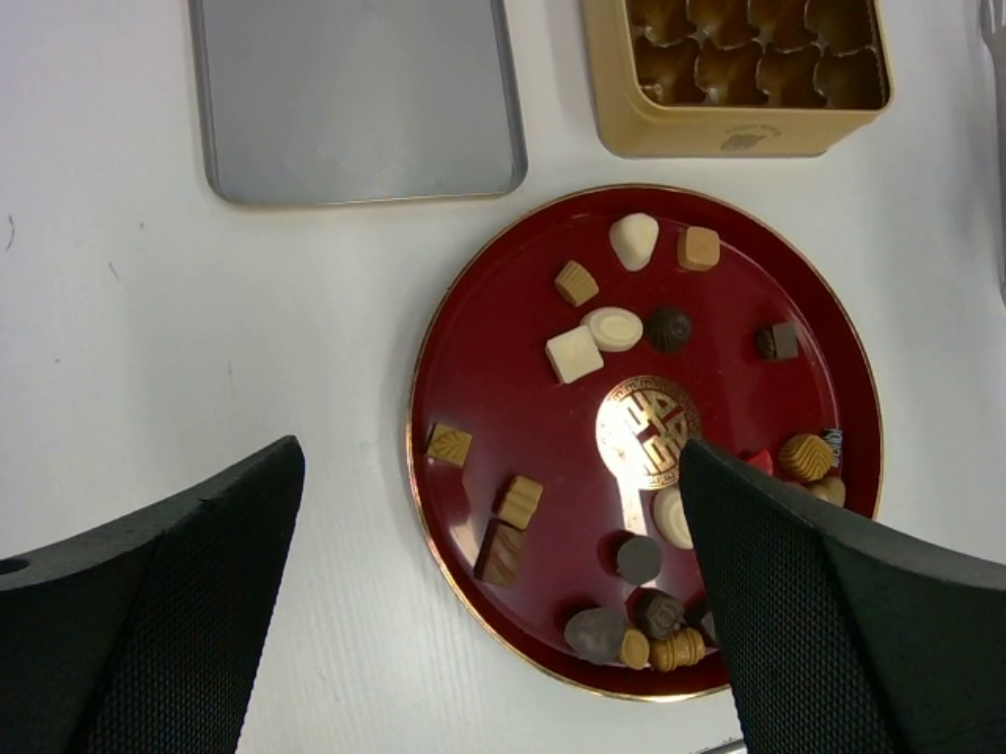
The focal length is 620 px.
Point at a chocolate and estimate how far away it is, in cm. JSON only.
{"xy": [668, 325], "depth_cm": 38.0}
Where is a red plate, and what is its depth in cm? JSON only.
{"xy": [488, 384], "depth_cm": 36.3}
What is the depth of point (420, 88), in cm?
37.8
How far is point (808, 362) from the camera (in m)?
0.411
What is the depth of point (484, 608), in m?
0.334
